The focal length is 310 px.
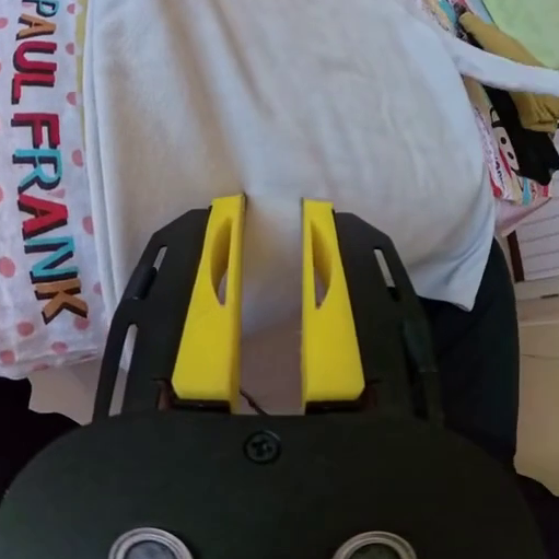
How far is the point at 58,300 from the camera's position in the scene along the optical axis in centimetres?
11.6

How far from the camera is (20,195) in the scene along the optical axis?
3.80 inches

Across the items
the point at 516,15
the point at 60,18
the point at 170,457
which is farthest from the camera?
the point at 516,15

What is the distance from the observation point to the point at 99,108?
107mm

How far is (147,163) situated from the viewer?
0.123m

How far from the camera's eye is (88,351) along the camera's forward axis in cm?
13.8

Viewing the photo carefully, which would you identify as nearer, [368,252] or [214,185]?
[368,252]

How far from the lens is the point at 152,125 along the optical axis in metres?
0.121

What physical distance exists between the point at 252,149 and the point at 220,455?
0.470 ft

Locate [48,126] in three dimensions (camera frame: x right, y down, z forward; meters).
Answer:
(-0.100, -0.060, 0.099)

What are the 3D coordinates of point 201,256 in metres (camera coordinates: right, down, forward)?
(-0.024, -0.007, 0.094)

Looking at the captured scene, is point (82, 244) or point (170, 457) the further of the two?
point (82, 244)

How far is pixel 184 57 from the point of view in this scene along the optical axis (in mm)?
123

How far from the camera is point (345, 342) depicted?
7.7 centimetres

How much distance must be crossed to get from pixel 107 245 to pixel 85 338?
4.8 centimetres

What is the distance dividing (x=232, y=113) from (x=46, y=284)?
0.124 metres

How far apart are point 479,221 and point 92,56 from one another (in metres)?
0.409

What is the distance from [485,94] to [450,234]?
1.431 feet

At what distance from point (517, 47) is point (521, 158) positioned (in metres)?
0.268

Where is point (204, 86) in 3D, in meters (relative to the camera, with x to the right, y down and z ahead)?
(-0.040, -0.097, 0.135)

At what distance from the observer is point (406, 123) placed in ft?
0.789

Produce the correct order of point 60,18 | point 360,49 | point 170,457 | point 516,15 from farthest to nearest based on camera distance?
point 516,15 > point 360,49 > point 60,18 > point 170,457

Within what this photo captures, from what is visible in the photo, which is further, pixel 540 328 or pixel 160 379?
pixel 540 328
